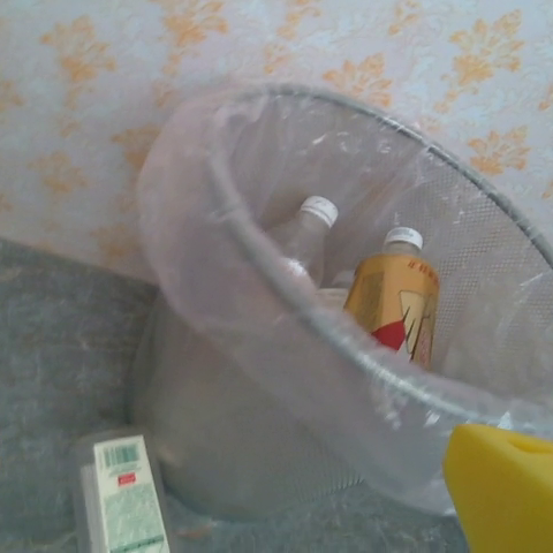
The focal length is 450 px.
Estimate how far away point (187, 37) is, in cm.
34.3
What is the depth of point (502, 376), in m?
0.294
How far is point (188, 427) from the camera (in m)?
0.323
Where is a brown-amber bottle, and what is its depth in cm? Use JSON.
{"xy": [401, 302], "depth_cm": 31.9}
